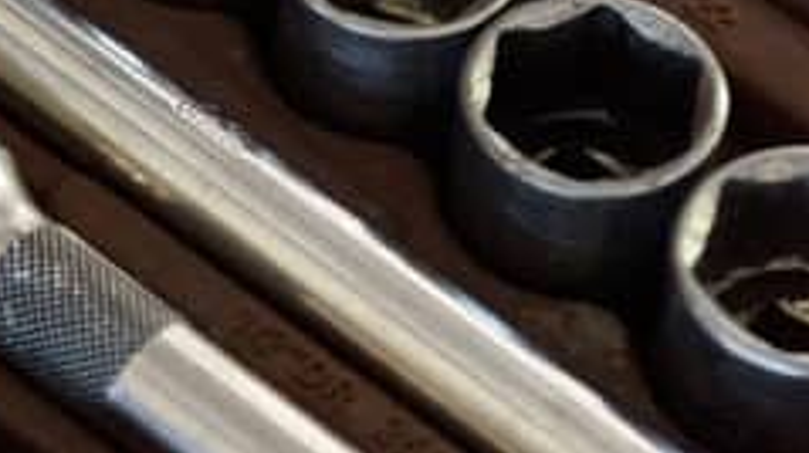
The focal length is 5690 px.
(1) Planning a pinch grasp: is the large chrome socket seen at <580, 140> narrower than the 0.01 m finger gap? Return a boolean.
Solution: false
